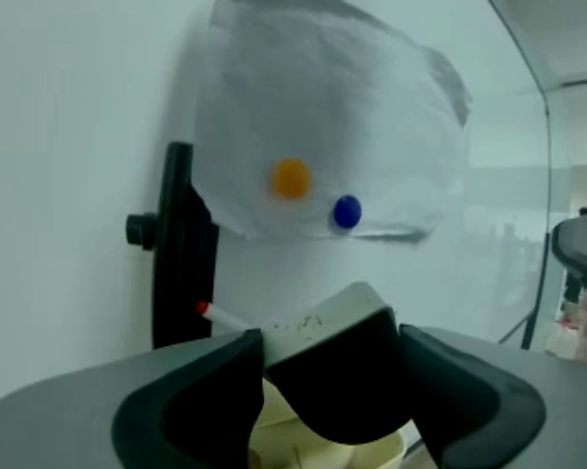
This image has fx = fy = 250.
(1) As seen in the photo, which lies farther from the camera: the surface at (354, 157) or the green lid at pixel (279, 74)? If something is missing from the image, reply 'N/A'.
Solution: N/A
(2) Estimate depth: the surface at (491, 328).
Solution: 47.4 cm
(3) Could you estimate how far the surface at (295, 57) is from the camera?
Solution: 17.1 cm
